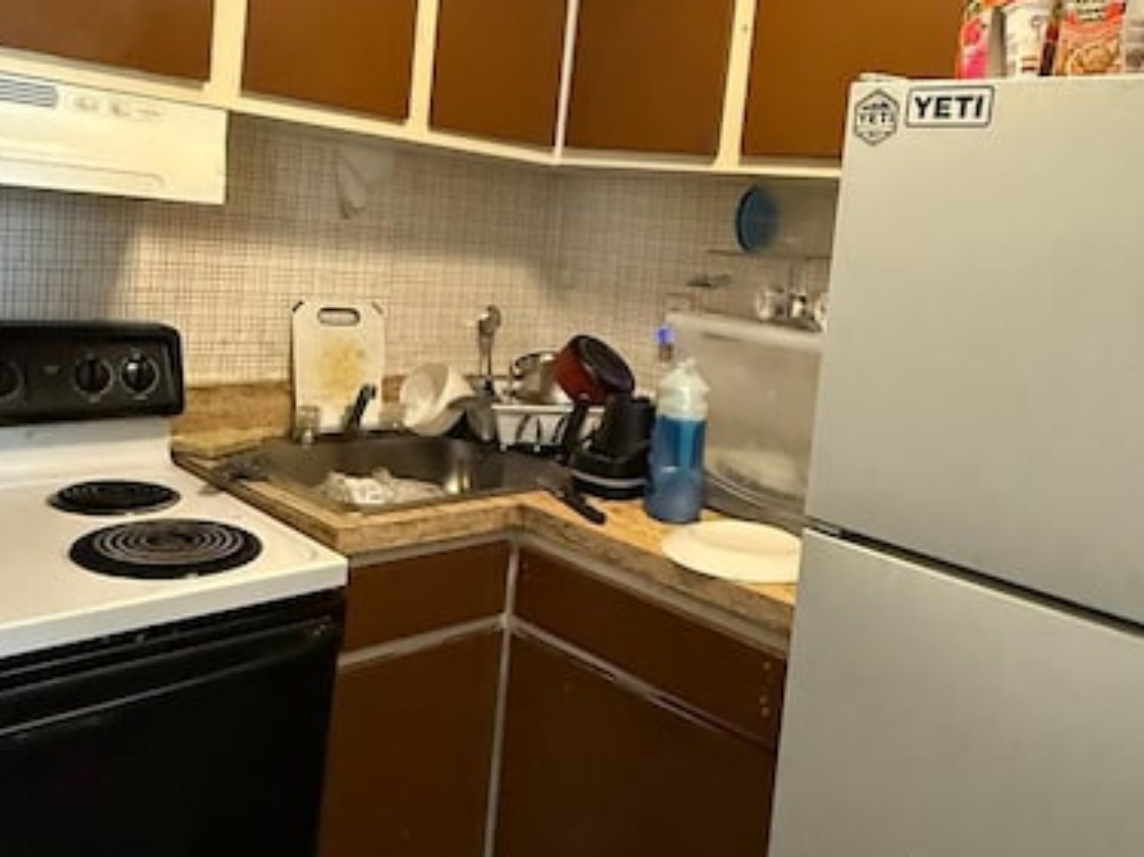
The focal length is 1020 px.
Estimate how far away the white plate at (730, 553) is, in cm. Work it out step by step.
Edges: (663, 537), (799, 565)
True size ≈ 21.3 cm
Size in pixels = √((799 − 663)² + (565 − 537)²) = 139 px
Distance = focal length × true size / size in pixels = 1020 × 21.3 / 139 = 156.3 cm
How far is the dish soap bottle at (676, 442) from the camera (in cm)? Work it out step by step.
Edges: (686, 358), (672, 527)
True size ≈ 28.8 cm
Size in pixels = √((686 − 672)² + (527 − 358)²) = 170 px
Distance = focal length × true size / size in pixels = 1020 × 28.8 / 170 = 172.8 cm
